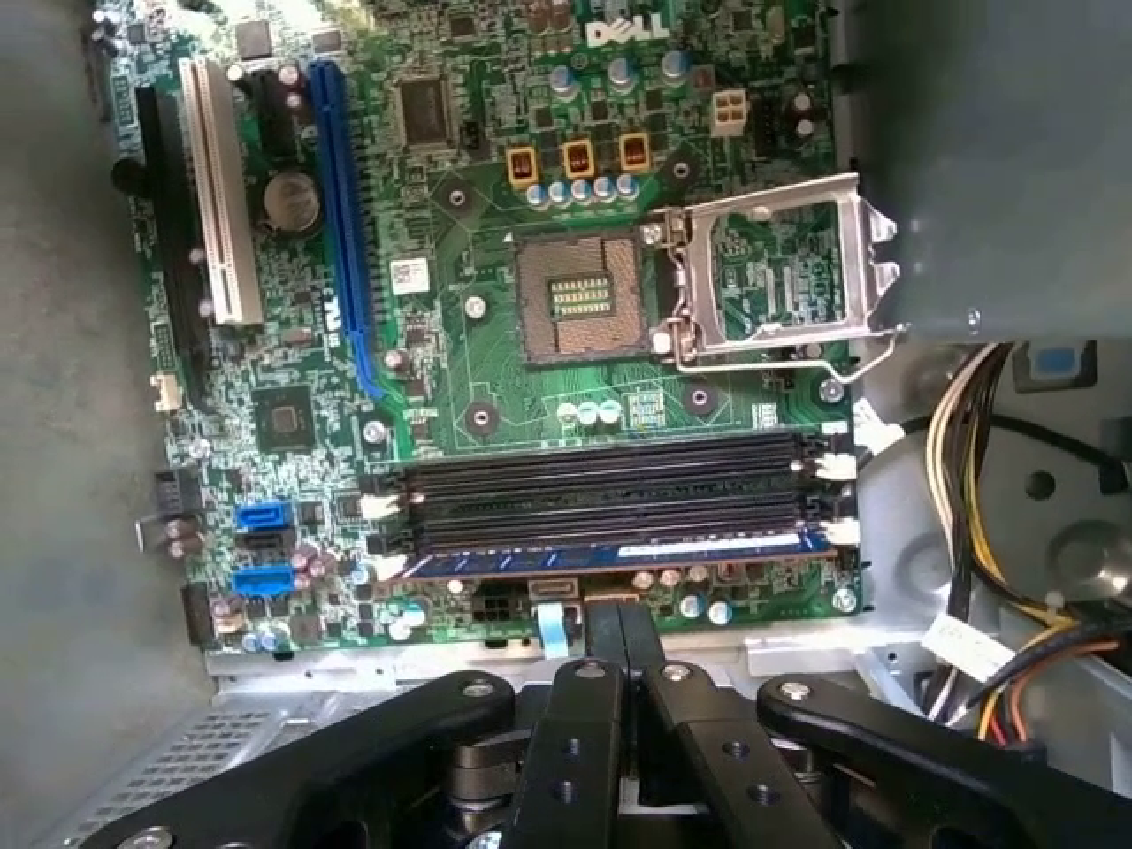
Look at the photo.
<question>Do you know how wide the processor socket is?</question>
<answer>1.6 in</answer>
<question>how far apart the ram @ x=619, y=554 and the processor socket @ x=591, y=298</question>
<answer>3.4 in</answer>
<question>How much distance separates the camera from the motherboard?</question>
<answer>9.6 in</answer>
